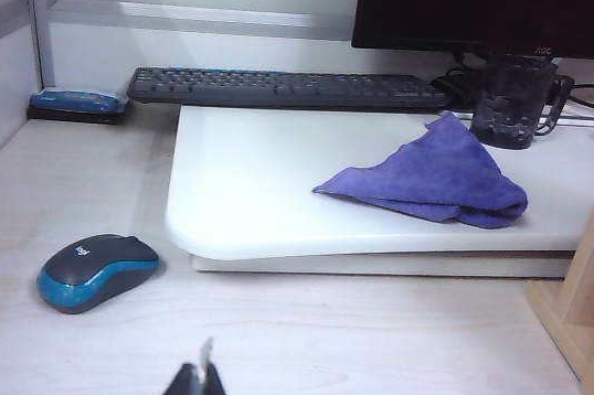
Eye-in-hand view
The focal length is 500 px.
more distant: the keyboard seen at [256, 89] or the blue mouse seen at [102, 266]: The keyboard
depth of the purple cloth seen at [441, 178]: 43.3 cm
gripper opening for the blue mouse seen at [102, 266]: 4.8 cm
